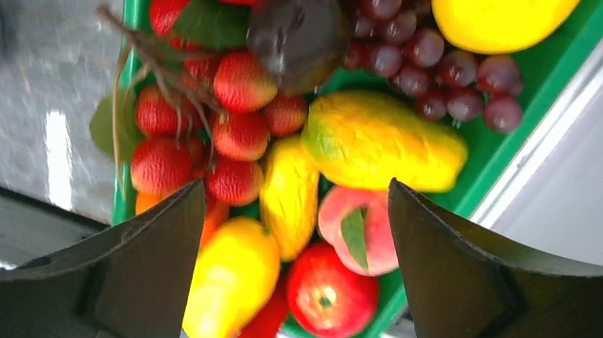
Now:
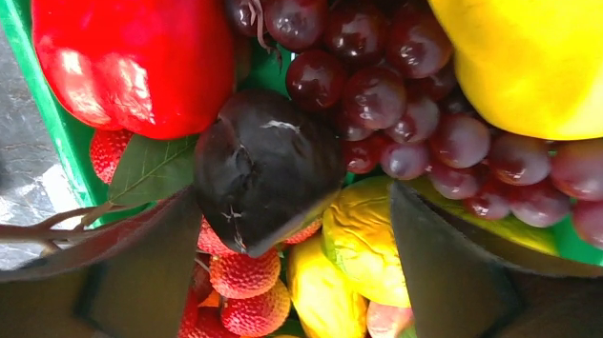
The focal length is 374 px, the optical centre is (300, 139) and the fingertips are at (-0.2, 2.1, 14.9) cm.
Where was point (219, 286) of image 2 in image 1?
[222, 141]
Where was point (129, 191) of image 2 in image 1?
[187, 33]
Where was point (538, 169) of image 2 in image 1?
[469, 74]
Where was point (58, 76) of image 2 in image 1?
out of view
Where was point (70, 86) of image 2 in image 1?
out of view
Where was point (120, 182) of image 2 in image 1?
[182, 24]
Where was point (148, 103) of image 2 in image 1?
out of view
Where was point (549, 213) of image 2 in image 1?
[471, 109]
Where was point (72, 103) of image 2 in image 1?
out of view
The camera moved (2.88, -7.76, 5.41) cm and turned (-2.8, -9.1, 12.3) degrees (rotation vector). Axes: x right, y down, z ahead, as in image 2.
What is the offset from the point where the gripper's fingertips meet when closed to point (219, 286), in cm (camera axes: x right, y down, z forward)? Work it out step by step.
Same point in image 1: (222, 141)
Lens distortion: small
Without the rotation = (222, 141) rotated by (2.8, 9.1, -12.3) degrees = (282, 133)
Disparity in y = 133 − 286 = -153 px
Pixels from centre = 133 − 139 = -6 px
Depth = (focal length × move down − pixels from centre × move ahead) / disparity = (374 × (-7.76) − (-6) × 5.41) / (-153) = (-2902.24 − (-32.46)) / (-153) = -2869.78 / (-153) = 18.8 cm
Right of the camera = (x − centre x) × depth / focal length = (219 − 300) × 18.8 / 374 = -4.1 cm
Down from the camera = (y − centre y) × depth / focal length = (286 − 139) × 18.8 / 374 = 7.4 cm
From the fingertips = (right, down, depth) − fingertips = (-4.1, 7.4, 18.8) − (-0.2, 2.1, 14.9) = (-3.9, 5.3, 3.9) cm
Would closing now pinch that exact spot? no
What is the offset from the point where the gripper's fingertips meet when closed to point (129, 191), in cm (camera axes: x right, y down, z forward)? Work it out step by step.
Same point in image 1: (187, 33)
Lens distortion: small
Without the rotation = (187, 33) rotated by (2.8, 9.1, -12.3) degrees = (227, 37)
Disparity in y = 37 − 191 = -154 px
Pixels from centre = 37 − 139 = -102 px
Depth = (focal length × move down − pixels from centre × move ahead) / disparity = (374 × (-7.76) − (-102) × 5.41) / (-154) = (-2902.24 − (-551.82)) / (-154) = -2350.42 / (-154) = 15.3 cm
Right of the camera = (x − centre x) × depth / focal length = (129 − 300) × 15.3 / 374 = -7.0 cm
Down from the camera = (y − centre y) × depth / focal length = (191 − 139) × 15.3 / 374 = 2.1 cm
From the fingertips = (right, down, depth) − fingertips = (-7.0, 2.1, 15.3) − (-0.2, 2.1, 14.9) = (-6.8, 0.0, 0.4) cm
Would closing now pinch that exact spot? no
